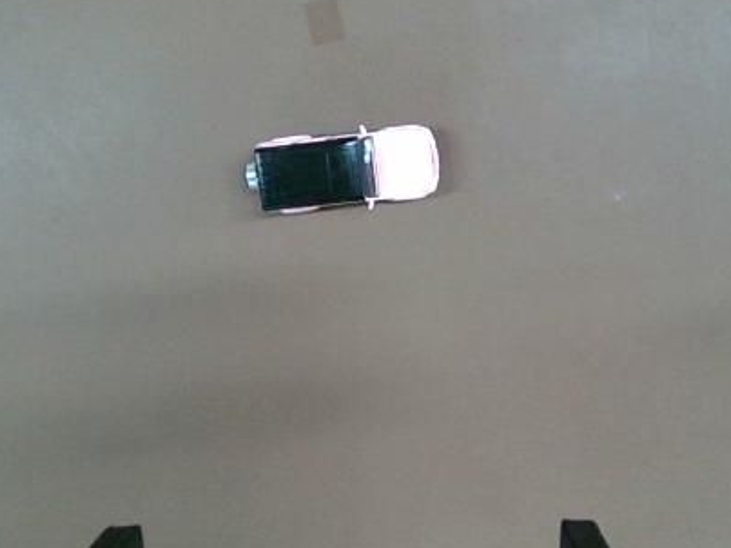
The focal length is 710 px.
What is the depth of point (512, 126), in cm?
50.5
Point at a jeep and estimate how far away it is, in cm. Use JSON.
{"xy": [343, 169], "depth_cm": 48.0}
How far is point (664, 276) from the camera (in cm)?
52.2
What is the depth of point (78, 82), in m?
0.509
